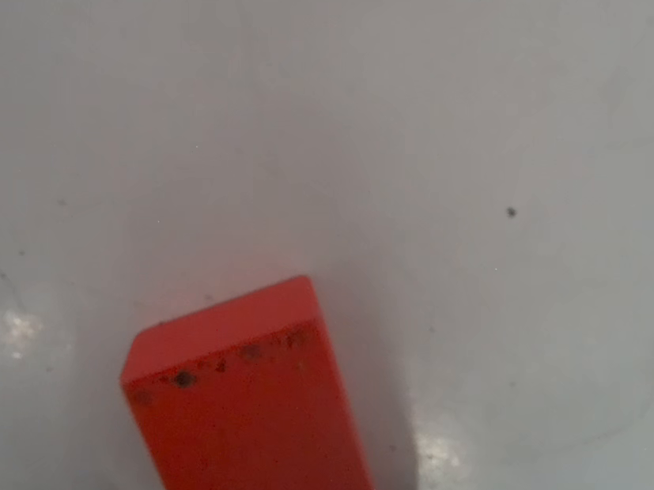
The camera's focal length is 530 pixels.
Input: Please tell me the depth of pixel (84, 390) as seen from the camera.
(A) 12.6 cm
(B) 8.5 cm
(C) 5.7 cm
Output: B
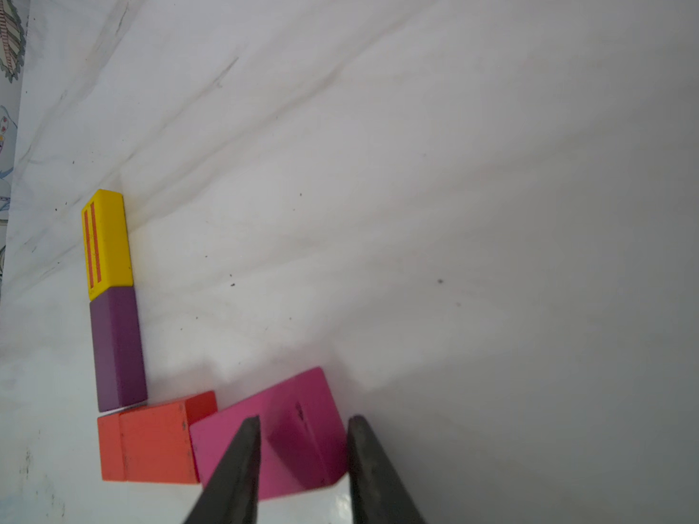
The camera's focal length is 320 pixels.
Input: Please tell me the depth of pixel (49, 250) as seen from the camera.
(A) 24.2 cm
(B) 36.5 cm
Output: A
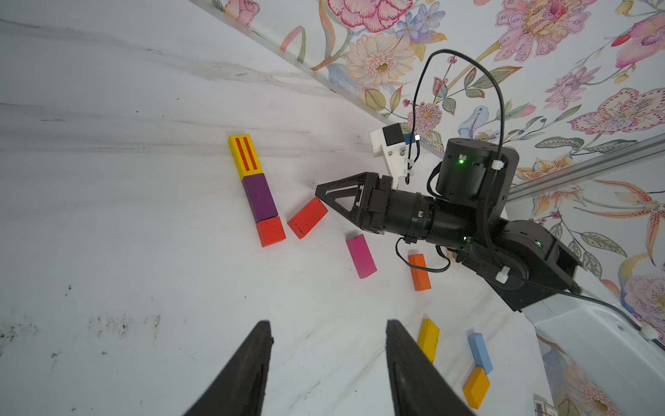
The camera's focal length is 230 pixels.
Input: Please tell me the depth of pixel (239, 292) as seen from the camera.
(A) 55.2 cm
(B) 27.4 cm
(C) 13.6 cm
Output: B
